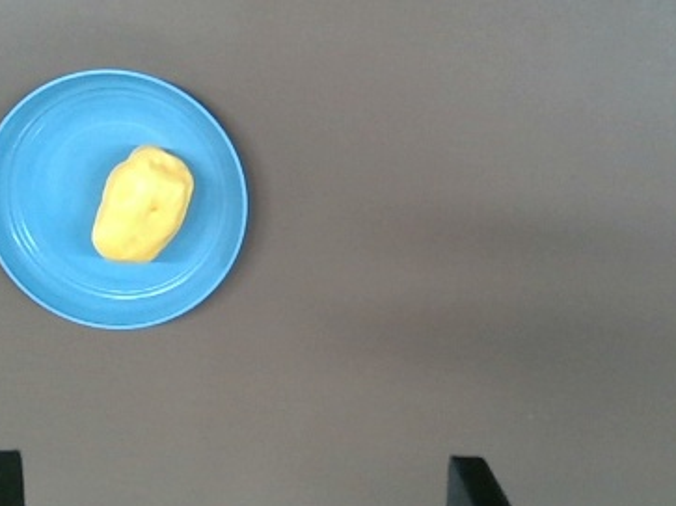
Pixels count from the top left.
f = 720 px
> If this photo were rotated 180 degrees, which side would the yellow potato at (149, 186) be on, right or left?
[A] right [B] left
A
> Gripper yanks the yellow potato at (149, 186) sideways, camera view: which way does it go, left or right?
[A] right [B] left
A
